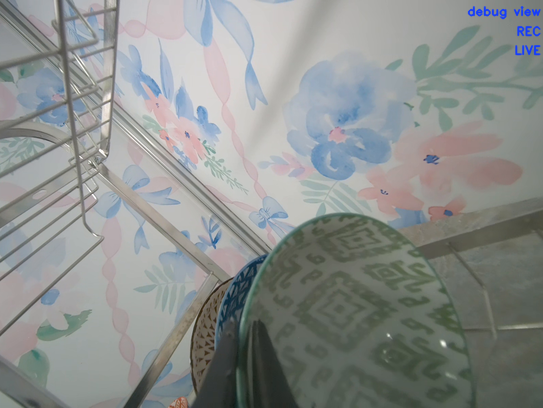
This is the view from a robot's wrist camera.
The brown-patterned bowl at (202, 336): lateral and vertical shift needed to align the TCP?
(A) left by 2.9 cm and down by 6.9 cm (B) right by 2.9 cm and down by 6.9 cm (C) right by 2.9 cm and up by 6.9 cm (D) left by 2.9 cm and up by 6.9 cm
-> A
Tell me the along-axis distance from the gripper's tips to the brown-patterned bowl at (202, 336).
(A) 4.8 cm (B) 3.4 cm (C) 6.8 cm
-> A
